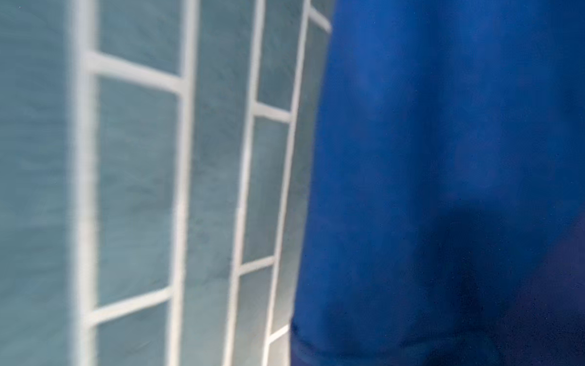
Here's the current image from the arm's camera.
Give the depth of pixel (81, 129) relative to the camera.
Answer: ~14.0 cm.
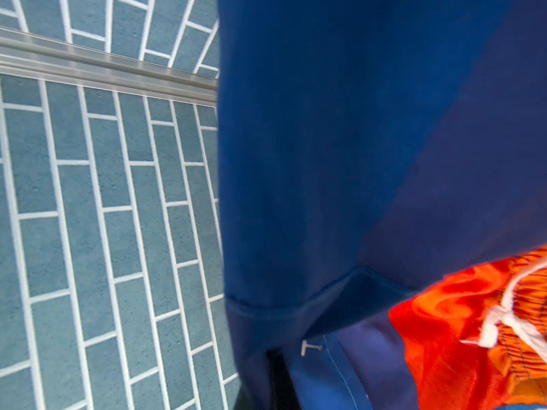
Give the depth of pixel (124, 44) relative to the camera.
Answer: ~30.9 cm.
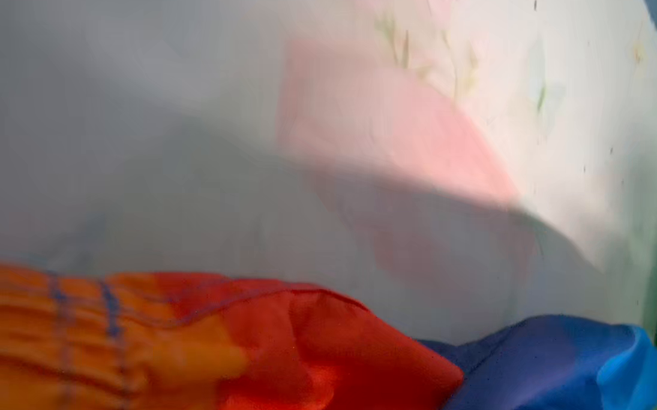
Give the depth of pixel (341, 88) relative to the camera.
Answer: ~14.1 cm.
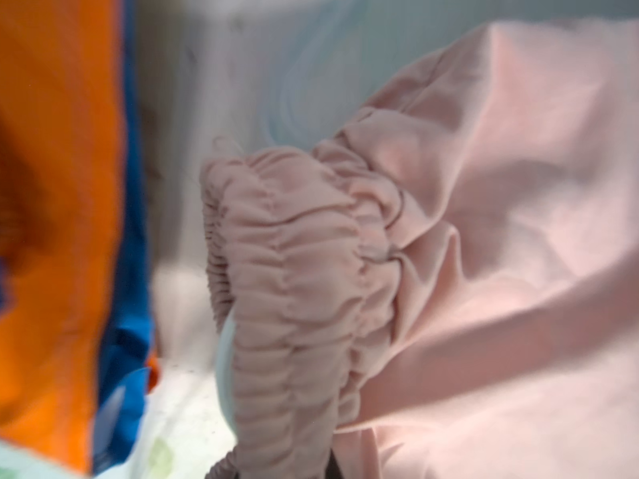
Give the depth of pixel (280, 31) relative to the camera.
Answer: ~11.4 cm.
